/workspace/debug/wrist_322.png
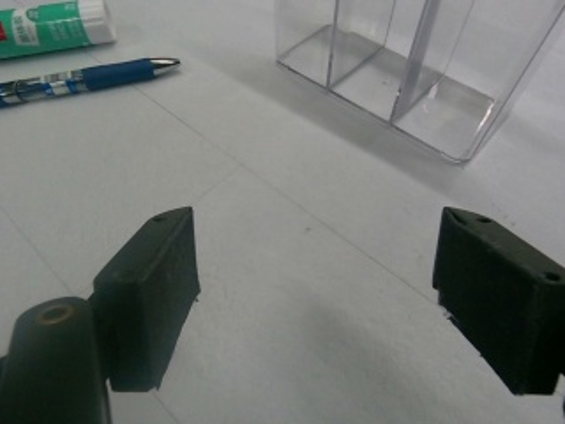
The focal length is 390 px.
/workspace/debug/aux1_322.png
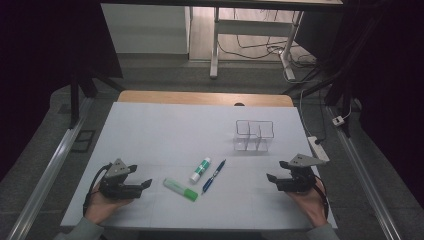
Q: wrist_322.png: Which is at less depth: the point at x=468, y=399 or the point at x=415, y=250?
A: The point at x=468, y=399.
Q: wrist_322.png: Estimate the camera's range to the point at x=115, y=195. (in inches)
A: ~7.0 inches.
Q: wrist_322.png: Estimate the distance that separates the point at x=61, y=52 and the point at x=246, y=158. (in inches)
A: ~6.0 inches.
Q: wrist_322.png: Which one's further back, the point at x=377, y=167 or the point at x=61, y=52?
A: The point at x=61, y=52.
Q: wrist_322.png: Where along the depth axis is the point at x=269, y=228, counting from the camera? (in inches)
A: ~6.6 inches.
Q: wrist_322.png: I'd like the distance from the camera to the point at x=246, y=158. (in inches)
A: ~7.5 inches.
